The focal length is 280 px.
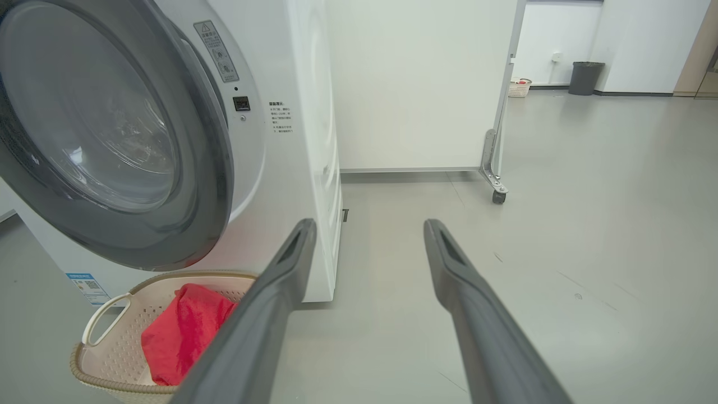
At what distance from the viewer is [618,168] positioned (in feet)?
4.116

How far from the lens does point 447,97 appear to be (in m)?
1.009

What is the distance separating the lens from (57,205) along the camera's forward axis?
1.520 ft

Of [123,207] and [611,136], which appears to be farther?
[611,136]

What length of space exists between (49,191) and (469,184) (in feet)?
4.126

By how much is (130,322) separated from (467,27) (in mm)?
1228

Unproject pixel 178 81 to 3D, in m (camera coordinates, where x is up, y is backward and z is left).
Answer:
(0.151, -0.287, 0.191)

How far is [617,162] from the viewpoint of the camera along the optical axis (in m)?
1.307

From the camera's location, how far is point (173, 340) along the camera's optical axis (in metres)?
0.455

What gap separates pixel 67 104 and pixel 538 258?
1120 mm

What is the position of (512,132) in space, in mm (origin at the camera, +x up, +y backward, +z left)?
(590, -1761, -1016)

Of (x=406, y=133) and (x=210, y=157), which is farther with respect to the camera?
(x=406, y=133)

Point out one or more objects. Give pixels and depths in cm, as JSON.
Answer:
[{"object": "basket", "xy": [107, 336], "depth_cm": 47.3}, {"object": "dark bin", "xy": [586, 77], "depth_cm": 285.4}]

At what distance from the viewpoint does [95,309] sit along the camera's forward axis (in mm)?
686

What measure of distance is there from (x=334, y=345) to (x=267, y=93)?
0.504 meters

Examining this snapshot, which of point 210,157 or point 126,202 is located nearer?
point 210,157

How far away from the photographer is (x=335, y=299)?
2.290 feet

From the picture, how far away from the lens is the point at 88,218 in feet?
1.559
